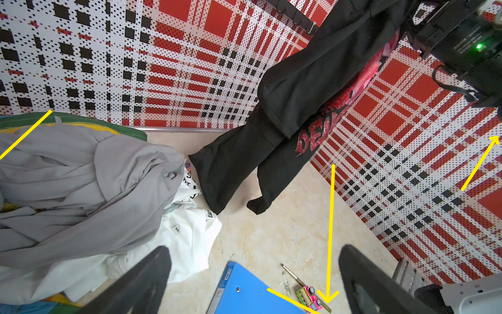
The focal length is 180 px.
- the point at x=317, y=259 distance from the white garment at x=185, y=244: 36.9 centimeters
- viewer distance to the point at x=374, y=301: 6.8 centimeters
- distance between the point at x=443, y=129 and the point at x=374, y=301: 79.6 centimeters
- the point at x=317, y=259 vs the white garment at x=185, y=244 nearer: the white garment at x=185, y=244
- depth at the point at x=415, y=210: 65.8 centimeters
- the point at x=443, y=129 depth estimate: 58.9 centimeters
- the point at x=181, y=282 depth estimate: 32.4 centimeters
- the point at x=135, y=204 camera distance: 27.9 centimeters
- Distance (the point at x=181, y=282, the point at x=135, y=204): 16.2 centimeters
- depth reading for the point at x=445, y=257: 61.0 centimeters
